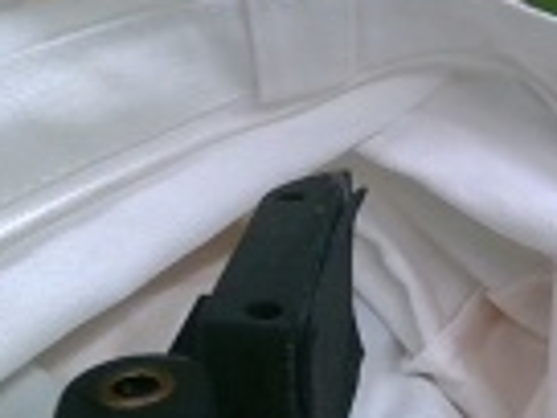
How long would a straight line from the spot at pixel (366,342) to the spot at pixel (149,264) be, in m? 0.068 m
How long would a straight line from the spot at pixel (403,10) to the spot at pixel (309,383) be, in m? 0.136 m
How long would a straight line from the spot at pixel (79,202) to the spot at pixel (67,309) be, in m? 0.022 m
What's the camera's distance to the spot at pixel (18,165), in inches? 7.5 in
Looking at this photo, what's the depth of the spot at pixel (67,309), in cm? 19.7 cm
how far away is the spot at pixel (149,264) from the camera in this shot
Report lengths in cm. 20.5 cm
